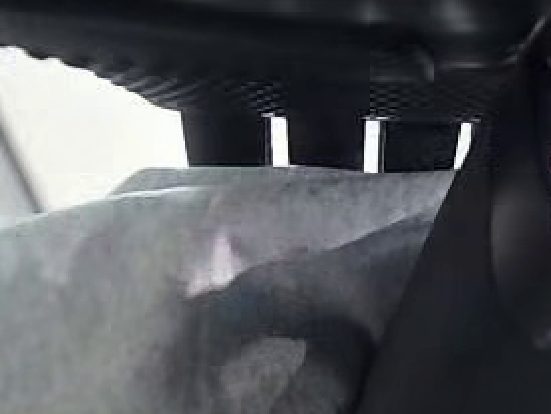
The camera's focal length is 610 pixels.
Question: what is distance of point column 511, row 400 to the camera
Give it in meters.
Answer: Depth: 0.058 meters.

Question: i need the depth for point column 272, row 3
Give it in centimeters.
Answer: The camera is 6.3 centimeters from point column 272, row 3.

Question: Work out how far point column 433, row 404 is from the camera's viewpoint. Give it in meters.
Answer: Maybe 0.064 meters.

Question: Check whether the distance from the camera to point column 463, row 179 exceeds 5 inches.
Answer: No

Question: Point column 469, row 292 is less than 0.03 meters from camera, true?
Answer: No

